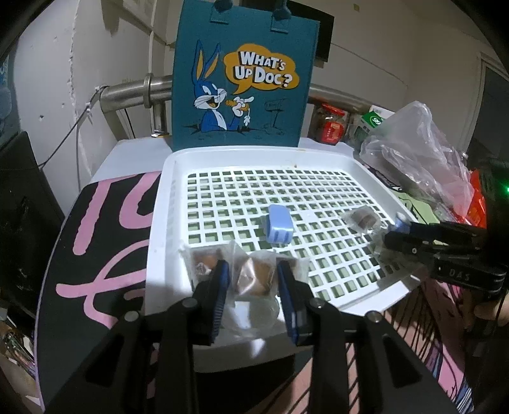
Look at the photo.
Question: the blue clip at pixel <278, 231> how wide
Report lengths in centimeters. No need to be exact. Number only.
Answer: 2

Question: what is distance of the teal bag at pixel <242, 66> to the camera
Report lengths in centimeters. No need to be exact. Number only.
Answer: 27

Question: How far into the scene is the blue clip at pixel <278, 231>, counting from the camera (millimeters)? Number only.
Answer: 161

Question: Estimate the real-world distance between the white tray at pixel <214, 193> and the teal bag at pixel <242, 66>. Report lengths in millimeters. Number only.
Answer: 243

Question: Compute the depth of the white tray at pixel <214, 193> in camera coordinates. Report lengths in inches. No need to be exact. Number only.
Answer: 9

